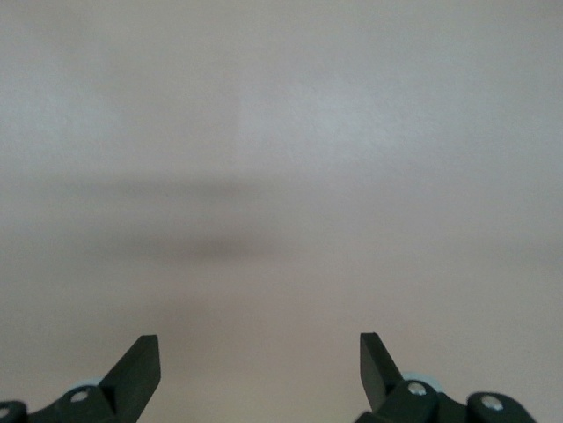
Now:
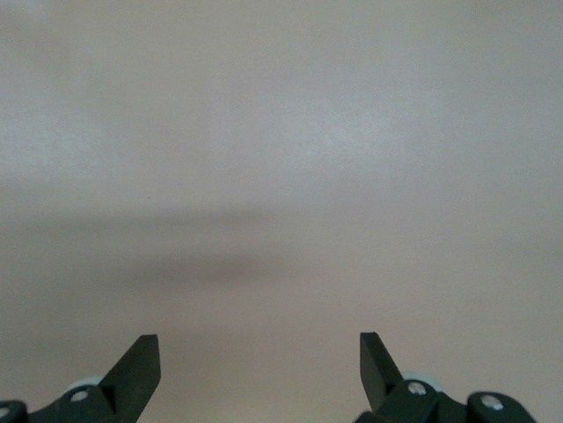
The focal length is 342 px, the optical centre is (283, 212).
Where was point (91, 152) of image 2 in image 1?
[104, 139]
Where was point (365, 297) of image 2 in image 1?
[393, 311]
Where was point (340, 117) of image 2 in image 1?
[383, 117]
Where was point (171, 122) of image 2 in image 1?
[195, 111]
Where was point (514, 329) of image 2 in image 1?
[547, 352]
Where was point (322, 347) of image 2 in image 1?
[343, 361]
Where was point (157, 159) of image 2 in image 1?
[178, 152]
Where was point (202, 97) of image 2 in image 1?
[232, 85]
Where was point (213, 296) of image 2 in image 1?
[231, 302]
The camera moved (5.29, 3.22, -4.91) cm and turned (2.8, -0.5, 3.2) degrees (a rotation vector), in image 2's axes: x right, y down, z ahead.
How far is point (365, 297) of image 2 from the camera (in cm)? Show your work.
Match in image 1: (393, 311)
Lens distortion: small
Without the rotation = (393, 311) rotated by (-2.8, 0.5, -3.2) degrees = (404, 323)
Parallax in x = 404 − 365 = 39 px
Pixels from centre = 404 − 283 = 121 px
Depth = (focal length × move right − pixels from centre × move ahead) ÷ parallax = (342 × 5.29 − 121 × (-4.91)) ÷ 39 = (1809.18 − (-594.11)) ÷ 39 = 2403.29 ÷ 39 = 61.6 cm
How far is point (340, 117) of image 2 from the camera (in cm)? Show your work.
Match in image 1: (383, 117)
Lens distortion: small
Without the rotation = (383, 117) rotated by (-2.8, 0.5, -3.2) degrees = (380, 129)
Parallax in x = 380 − 340 = 40 px
Pixels from centre = 380 − 283 = 97 px
Depth = (focal length × move right − pixels from centre × move ahead) ÷ parallax = (342 × 5.29 − 97 × (-4.91)) ÷ 40 = (1809.18 − (-476.27)) ÷ 40 = 2285.45 ÷ 40 = 57.1 cm
